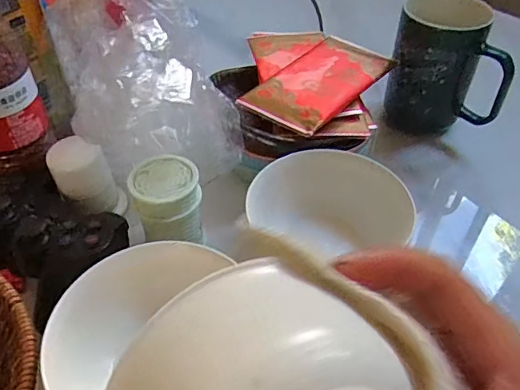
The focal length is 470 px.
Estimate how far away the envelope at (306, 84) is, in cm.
42.0
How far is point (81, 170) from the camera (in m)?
0.362
